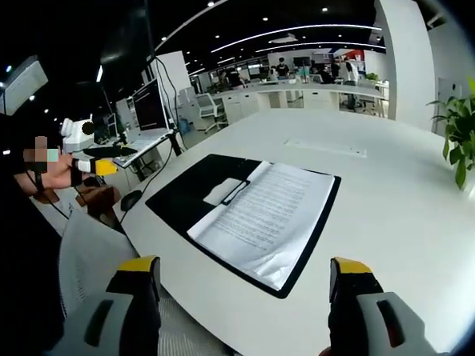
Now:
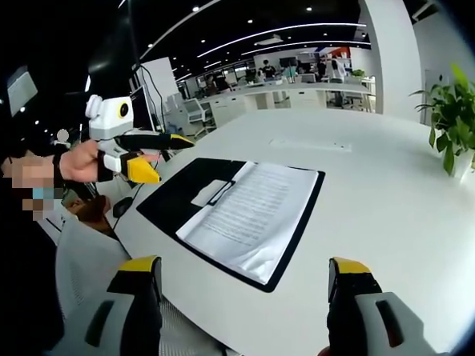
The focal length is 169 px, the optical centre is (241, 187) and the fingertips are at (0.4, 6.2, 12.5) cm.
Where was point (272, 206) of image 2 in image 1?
[288, 209]
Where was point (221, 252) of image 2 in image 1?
[234, 255]
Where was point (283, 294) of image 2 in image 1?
[296, 300]
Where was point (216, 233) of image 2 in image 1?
[230, 234]
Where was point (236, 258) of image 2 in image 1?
[250, 262]
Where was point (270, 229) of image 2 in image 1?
[286, 234]
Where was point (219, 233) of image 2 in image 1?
[233, 234]
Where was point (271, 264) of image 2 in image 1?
[286, 270]
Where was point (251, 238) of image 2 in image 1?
[267, 242]
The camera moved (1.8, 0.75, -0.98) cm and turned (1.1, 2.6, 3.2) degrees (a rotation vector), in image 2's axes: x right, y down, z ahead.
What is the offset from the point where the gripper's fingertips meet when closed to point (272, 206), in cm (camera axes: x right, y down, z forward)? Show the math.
In image 1: (288, 209)
Lens distortion: small
Without the rotation = (288, 209) rotated by (-1.1, -2.6, -3.2) degrees = (281, 210)
Shift in x = 281 - 272 = 9 px, too small to triangulate
Estimated depth ~ 33.6 cm
Right of the camera = (x - centre x) * depth / focal length = (272 - 241) * 33.6 / 169 = 6.2 cm
Down from the camera = (y - centre y) * depth / focal length = (206 - 187) * 33.6 / 169 = 3.8 cm
Offset = (right, down, depth) - fingertips = (6.2, 3.8, 33.6) - (0.4, 6.2, 12.5) = (5.8, -2.4, 21.1) cm
Would closing now pinch that exact spot? no
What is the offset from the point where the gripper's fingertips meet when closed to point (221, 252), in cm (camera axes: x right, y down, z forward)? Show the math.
In image 1: (234, 255)
Lens distortion: too large to triangulate
Estimated depth ~ 27.1 cm
Right of the camera ~ -3.4 cm
Down from the camera ~ 11.0 cm
Offset = (right, down, depth) - fingertips = (-3.4, 11.0, 27.1) - (0.4, 6.2, 12.5) = (-3.8, 4.8, 14.6) cm
Would closing now pinch that exact spot? no
